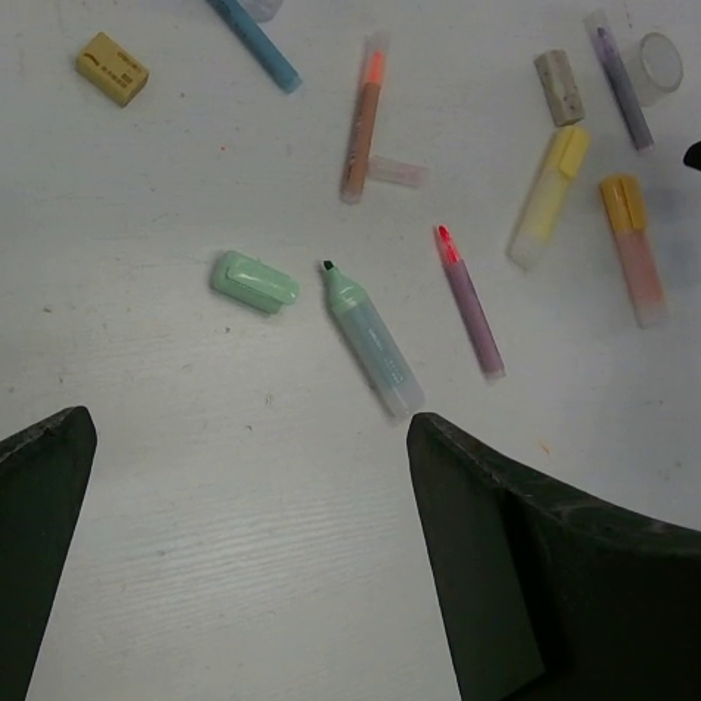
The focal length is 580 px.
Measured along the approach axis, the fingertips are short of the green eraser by 15.0 centimetres.
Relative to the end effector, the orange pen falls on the right.
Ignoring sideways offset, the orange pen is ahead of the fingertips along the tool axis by 26.4 centimetres.
